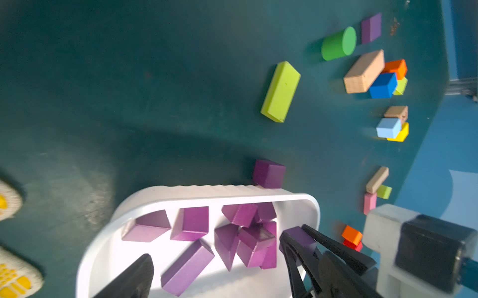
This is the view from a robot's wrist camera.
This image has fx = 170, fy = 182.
distance left right from fingers to the stray brick located at x=268, y=173? -> The left/right gap between the gripper fingers and the stray brick located at x=268, y=173 measures 1.6 inches to the right.
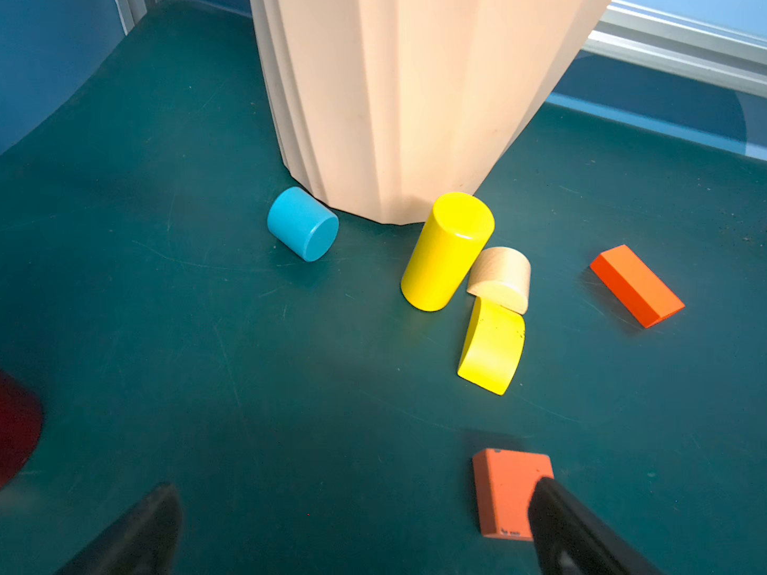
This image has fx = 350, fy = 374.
distance left right from fingers to the orange block located at x=504, y=486? -> The left/right gap between the gripper fingers and the orange block located at x=504, y=486 measures 2.3 inches to the right.
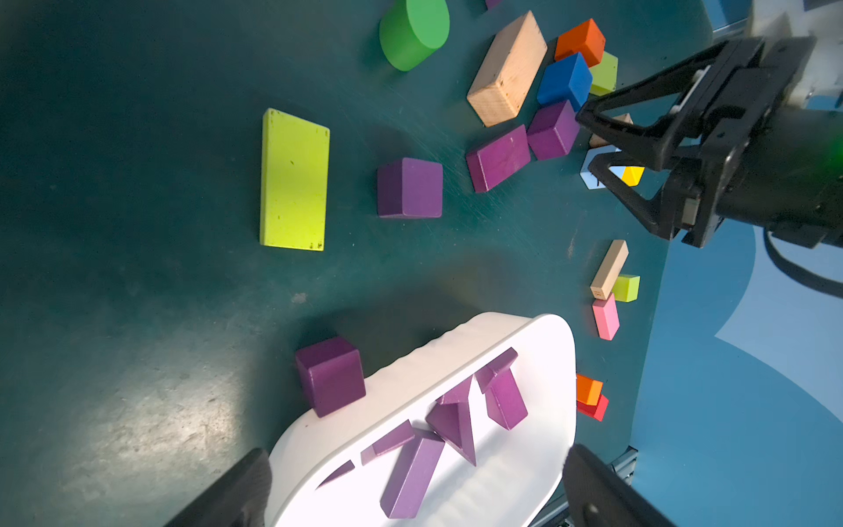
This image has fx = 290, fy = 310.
distance left right from fingers to the cube located at x=331, y=376? -> The left/right gap between the gripper fingers and the cube located at x=331, y=376 measures 1.8 inches to the left.
